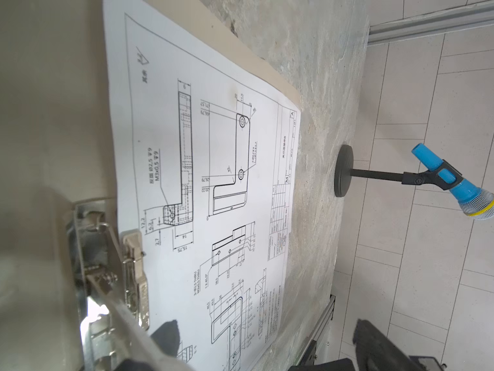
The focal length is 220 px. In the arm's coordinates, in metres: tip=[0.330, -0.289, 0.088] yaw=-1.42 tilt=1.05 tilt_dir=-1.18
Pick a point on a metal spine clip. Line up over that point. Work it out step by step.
Metal spine clip: at (128, 270)
Where the gripper would land: (157, 280)
Gap right in the picture ≈ -0.015 m
Gap up in the picture ≈ 0.013 m
Picture right, in the arm's axes = (cos(yaw), sin(yaw)) = (cos(-1.42), sin(-1.42)) = (0.150, -0.989)
Picture up, in the arm's axes = (-sin(yaw), cos(yaw)) = (0.989, 0.150)
Move = gap right * picture right + gap up * picture up = -0.015 * (0.150, -0.989) + 0.013 * (0.989, 0.150) = (0.011, 0.017) m
New position = tip + move = (0.330, -0.289) + (0.011, 0.017) = (0.341, -0.272) m
Distance to move = sqrt(0.011^2 + 0.017^2) = 0.02025 m
Already lined up (within 0.02 m)? 0.02025 >= 0.02, so no
